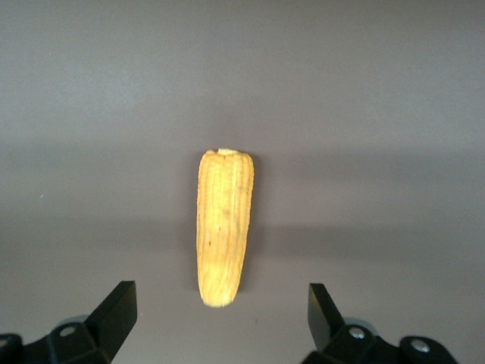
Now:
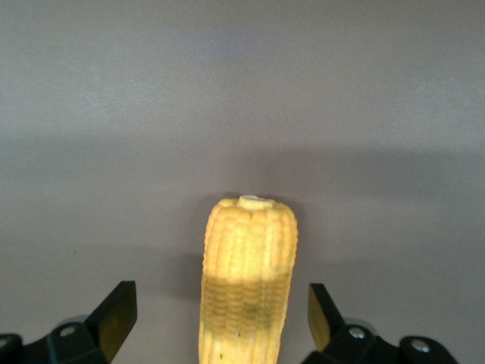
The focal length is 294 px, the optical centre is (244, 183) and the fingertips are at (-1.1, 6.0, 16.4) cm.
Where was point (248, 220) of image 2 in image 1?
[222, 159]
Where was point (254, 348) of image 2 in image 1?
[229, 249]
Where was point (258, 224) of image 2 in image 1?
[228, 161]
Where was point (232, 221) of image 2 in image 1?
[213, 160]
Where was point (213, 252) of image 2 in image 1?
[203, 181]
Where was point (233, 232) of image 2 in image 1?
[214, 166]
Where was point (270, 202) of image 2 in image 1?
[236, 151]
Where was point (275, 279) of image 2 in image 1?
[239, 194]
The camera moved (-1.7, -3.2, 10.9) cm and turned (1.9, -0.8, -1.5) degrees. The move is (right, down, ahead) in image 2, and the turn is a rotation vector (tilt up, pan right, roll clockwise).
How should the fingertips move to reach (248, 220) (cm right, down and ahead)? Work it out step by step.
Match in image 1: (222, 159)
Lens distortion: small
With the camera's turn undone = (222, 159) rotated by (-1.9, 0.8, 1.5) degrees = (227, 168)
Disparity in y = 168 - 220 = -52 px
Pixels from centre = 168 - 183 = -15 px
Depth = (focal length × move down - pixels from centre × move ahead) / disparity = (294 × (-3.2) - (-15) × 10.9) / (-52) = (-940.8 - (-163.5)) / (-52) = -777.3 / (-52) = 14.9 cm
Right of the camera = (x - centre x) × depth / focal length = (248 - 244) × 14.9 / 294 = 0.2 cm
Down from the camera = (y - centre y) × depth / focal length = (220 - 183) × 14.9 / 294 = 1.9 cm
Offset = (right, down, depth) - fingertips = (0.2, 1.9, 14.9) - (-1.1, 6.0, 16.4) = (1.3, -4.1, -1.5) cm
Is that point where the fingertips would close? no
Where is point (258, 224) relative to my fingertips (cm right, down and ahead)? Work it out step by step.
Match in image 1: (228, 161)
Lens distortion: small
With the camera's turn undone = (228, 161) rotated by (-1.9, 0.8, 1.5) degrees = (233, 170)
Disparity in y = 170 - 224 = -54 px
Pixels from centre = 170 - 183 = -13 px
Depth = (focal length × move down - pixels from centre × move ahead) / disparity = (294 × (-3.2) - (-13) × 10.9) / (-54) = (-940.8 - (-141.7)) / (-54) = -799.1 / (-54) = 14.8 cm
Right of the camera = (x - centre x) × depth / focal length = (258 - 244) × 14.8 / 294 = 0.7 cm
Down from the camera = (y - centre y) × depth / focal length = (224 - 183) × 14.8 / 294 = 2.1 cm
Offset = (right, down, depth) - fingertips = (0.7, 2.1, 14.8) - (-1.1, 6.0, 16.4) = (1.8, -3.9, -1.6) cm
Is that point where the fingertips would close? no
